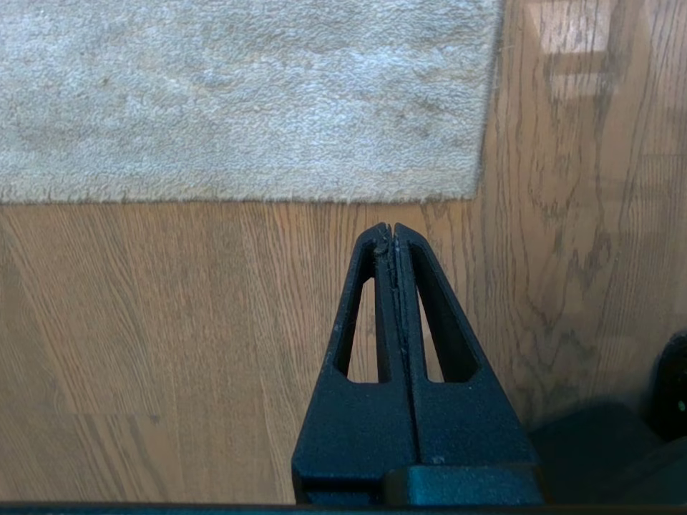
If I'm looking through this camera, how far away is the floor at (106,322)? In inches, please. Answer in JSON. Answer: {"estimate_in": 21.2}
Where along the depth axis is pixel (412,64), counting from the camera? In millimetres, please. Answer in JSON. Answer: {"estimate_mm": 391}
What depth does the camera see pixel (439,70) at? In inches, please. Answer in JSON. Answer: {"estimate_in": 15.4}
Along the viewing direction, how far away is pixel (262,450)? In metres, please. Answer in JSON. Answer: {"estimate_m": 0.602}
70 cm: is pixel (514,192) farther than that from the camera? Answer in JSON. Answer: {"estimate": false}
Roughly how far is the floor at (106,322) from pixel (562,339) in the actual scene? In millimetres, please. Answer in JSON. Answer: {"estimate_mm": 522}
